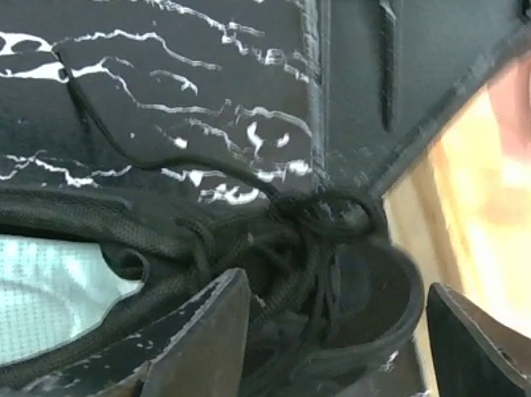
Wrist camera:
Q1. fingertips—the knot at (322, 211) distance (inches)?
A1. Close to 1.1 in.

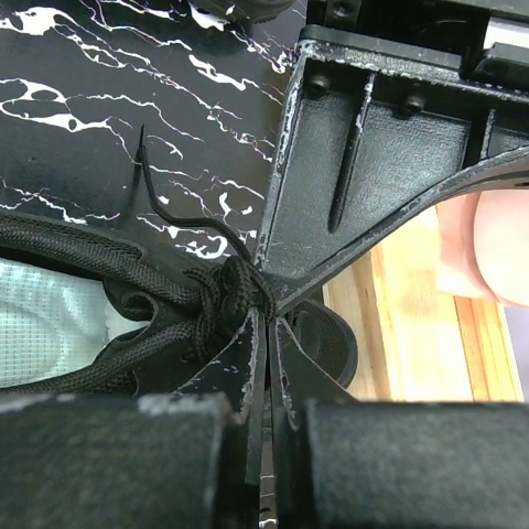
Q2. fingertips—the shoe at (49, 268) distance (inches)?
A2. Close to 3.6 in.

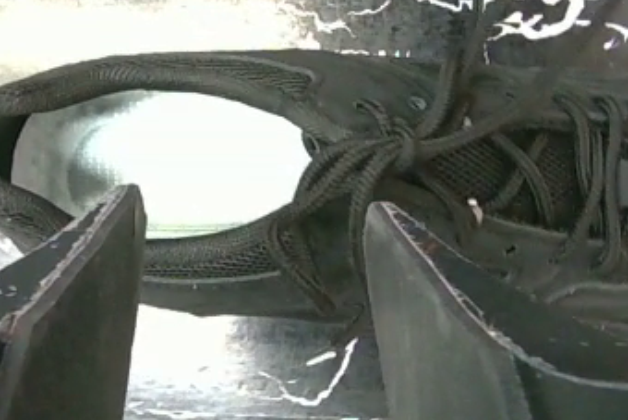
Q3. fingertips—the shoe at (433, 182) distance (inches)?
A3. Close to 2.2 in.

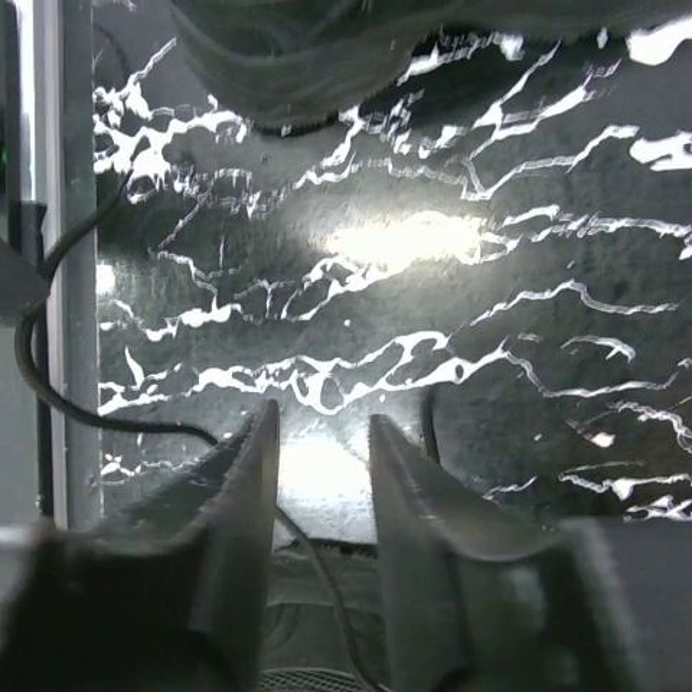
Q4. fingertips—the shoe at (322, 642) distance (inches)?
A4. Close to 3.7 in.

